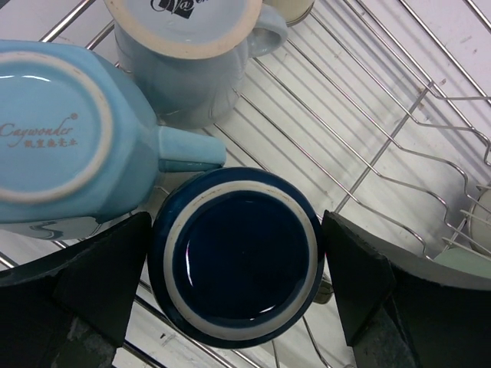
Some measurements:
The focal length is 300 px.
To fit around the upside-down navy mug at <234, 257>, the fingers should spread three inches.
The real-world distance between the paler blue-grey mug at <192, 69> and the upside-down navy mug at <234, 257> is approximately three inches.
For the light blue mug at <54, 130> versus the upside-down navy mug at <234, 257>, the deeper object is the upside-down navy mug.
